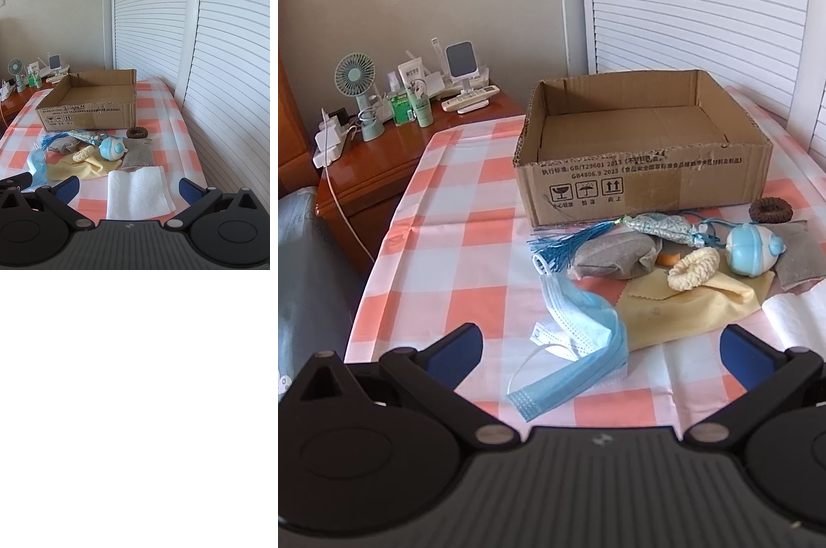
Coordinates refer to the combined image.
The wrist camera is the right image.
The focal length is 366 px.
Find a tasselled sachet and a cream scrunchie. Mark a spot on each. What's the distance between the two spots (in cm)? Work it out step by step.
Tasselled sachet: pixel (655, 225), depth ≈ 32.6 cm
Cream scrunchie: pixel (693, 268), depth ≈ 29.2 cm
Offset in the image plane ≈ 4.5 cm
Depth offset = 32.6 − 29.2 = 3.4 cm
Straight-line distance = √(offset in the image plane² + depth offset²) = √(4.5² + 3.4²) = 5.6 cm
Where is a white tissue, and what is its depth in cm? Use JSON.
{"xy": [812, 308], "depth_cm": 27.2}
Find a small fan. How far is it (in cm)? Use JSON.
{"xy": [357, 83], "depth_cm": 63.3}
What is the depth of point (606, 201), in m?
0.357
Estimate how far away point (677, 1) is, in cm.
64.4
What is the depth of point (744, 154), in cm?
32.9
